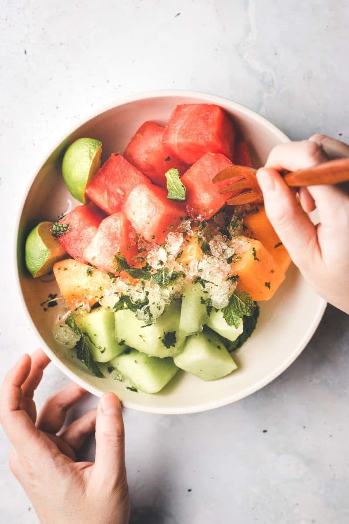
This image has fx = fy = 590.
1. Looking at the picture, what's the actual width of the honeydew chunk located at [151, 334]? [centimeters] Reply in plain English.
The honeydew chunk located at [151, 334] has a width of 5.0 centimeters.
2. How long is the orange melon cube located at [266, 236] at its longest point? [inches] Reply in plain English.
Along its longest axis, the orange melon cube located at [266, 236] measures 1.9 inches.
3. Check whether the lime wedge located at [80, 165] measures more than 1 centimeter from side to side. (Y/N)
Y.
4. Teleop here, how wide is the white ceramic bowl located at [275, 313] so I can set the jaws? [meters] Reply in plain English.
For the white ceramic bowl located at [275, 313], the width is 0.242 meters.
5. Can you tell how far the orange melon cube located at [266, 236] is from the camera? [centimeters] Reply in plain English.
The orange melon cube located at [266, 236] is at a depth of 44.1 centimeters.
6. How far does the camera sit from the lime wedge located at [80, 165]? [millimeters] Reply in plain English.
The z-distance from the camera to the lime wedge located at [80, 165] is 436 millimeters.
